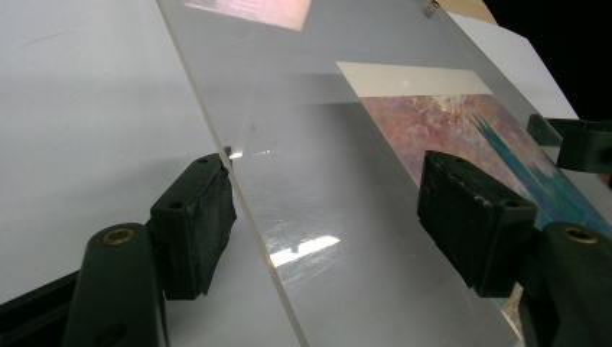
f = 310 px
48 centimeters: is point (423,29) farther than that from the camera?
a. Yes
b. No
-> b
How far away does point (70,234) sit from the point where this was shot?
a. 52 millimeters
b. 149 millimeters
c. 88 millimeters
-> c
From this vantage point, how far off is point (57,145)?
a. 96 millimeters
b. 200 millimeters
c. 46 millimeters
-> a
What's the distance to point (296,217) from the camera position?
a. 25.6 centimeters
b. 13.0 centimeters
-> b
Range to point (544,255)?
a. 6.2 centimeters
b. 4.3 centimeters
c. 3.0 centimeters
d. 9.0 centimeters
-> a
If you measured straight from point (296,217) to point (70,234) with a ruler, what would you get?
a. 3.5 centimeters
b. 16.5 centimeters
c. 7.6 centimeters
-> c
